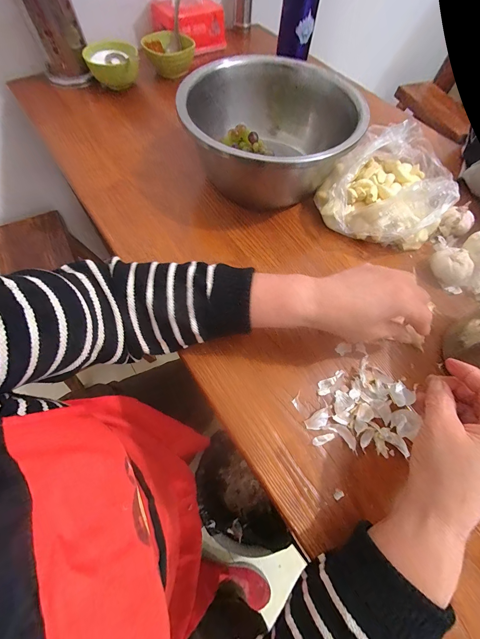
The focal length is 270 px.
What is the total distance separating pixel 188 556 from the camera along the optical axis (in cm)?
48.2

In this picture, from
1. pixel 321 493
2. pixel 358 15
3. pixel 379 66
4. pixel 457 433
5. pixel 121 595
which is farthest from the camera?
pixel 379 66

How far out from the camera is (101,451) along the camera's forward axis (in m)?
0.239

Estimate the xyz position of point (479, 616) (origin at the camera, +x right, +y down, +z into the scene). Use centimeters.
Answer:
(20.9, 26.0, 23.7)

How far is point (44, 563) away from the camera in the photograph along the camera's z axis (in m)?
0.162

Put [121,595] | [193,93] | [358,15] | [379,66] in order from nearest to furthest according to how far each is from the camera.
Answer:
[121,595]
[193,93]
[358,15]
[379,66]

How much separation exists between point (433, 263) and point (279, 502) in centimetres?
37.2

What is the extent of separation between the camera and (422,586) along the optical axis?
18.5cm

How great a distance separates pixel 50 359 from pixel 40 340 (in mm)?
23

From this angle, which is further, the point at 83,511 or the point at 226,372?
the point at 226,372

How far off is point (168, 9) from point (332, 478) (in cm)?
104.2

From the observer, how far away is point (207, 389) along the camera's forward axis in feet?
1.038

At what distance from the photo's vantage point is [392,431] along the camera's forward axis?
0.296m

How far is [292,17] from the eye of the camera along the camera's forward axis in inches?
18.51

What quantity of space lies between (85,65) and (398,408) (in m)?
0.860

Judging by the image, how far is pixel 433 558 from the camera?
0.624 feet

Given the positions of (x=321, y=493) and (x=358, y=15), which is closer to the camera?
(x=321, y=493)

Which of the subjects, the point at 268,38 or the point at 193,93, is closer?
the point at 193,93

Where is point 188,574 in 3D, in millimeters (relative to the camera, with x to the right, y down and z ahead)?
(-88, 436, 458)

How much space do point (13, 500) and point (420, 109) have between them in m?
2.080

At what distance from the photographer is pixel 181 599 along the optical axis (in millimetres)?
416

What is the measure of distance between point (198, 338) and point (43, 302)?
0.473ft

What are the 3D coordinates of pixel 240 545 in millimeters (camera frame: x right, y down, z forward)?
(1, 517, 614)
